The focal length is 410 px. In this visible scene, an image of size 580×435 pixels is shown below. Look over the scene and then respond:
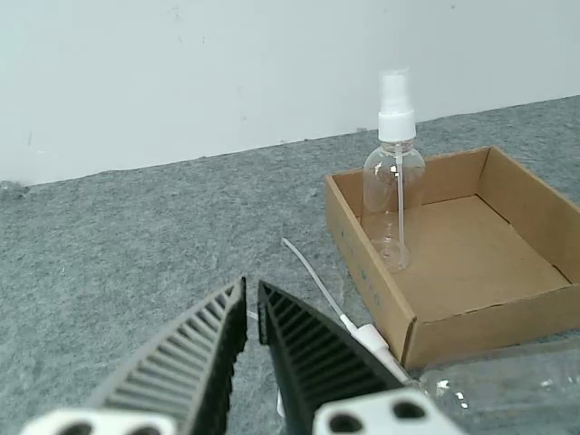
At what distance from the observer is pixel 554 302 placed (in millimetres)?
237

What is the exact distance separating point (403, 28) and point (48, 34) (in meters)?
0.379

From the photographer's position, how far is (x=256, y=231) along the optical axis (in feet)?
1.246

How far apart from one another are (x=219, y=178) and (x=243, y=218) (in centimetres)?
7.3

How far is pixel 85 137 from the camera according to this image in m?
0.479

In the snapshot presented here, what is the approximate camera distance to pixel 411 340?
229 mm

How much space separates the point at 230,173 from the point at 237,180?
0.055ft

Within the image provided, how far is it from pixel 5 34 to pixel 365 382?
0.478 m

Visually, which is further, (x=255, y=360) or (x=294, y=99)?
(x=294, y=99)

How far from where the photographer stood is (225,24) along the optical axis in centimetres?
43.0

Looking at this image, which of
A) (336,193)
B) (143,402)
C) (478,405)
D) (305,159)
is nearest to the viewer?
(143,402)

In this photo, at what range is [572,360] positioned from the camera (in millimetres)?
228

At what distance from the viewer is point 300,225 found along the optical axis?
38.5 centimetres

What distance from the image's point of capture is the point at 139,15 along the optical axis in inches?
16.16

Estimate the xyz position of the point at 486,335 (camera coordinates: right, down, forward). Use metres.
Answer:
(0.116, 0.066, 0.242)

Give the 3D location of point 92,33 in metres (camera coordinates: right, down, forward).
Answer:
(-0.198, -0.190, 0.413)

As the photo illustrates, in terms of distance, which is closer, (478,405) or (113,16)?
(478,405)

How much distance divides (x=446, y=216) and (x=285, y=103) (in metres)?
0.239

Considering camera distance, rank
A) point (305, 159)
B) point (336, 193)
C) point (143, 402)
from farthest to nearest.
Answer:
point (305, 159) > point (336, 193) > point (143, 402)

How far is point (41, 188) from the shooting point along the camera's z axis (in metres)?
0.450

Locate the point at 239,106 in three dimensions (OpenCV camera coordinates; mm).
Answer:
(-59, -139, 488)

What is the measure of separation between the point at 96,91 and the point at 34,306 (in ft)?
0.798

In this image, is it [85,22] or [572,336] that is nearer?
[572,336]
